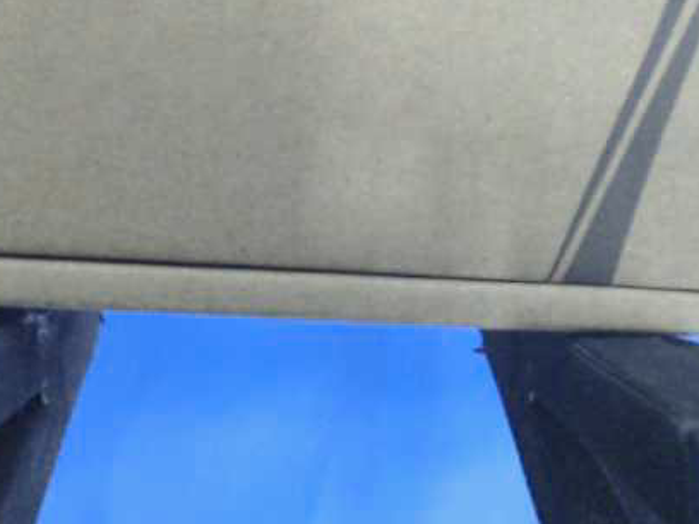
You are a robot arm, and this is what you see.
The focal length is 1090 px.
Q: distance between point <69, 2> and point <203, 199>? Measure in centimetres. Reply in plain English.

The distance separating point <69, 2> and point <203, 199> is roughly 2.4 centimetres.

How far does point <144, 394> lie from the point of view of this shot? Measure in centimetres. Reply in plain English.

Looking through the camera, point <144, 394> is about 38.0 centimetres away.

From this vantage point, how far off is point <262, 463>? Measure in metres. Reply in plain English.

Point <262, 463> has a depth from the camera of 0.377 metres.

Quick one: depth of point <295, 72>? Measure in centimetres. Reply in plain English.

From the lens, point <295, 72> is about 10.8 centimetres away.

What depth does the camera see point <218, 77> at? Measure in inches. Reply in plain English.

Measured from the camera, point <218, 77> is 4.3 inches away.

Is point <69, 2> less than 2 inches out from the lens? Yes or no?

no

